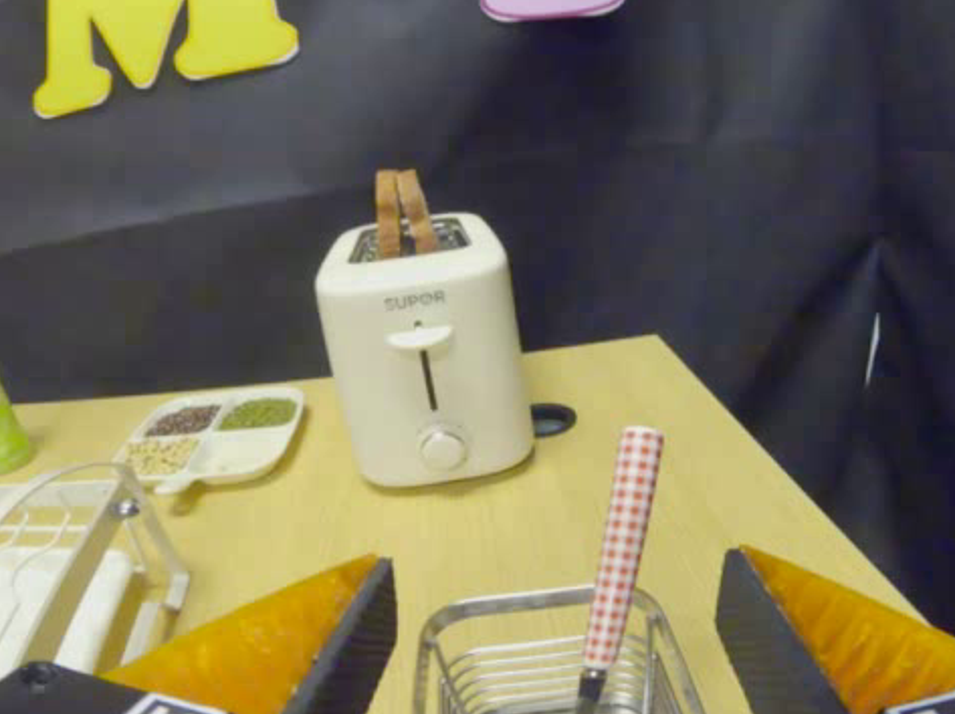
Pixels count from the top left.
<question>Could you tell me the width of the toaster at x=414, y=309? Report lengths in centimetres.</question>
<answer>Approx. 12.1 cm.</answer>
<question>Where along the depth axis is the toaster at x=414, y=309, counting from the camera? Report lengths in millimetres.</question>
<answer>Approx. 380 mm.</answer>
